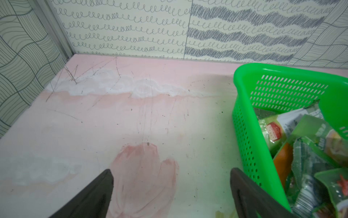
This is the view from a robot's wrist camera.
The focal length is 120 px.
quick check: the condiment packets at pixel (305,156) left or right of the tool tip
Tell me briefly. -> Should be right.
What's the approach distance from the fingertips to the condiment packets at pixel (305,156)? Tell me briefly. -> 45 mm ahead.
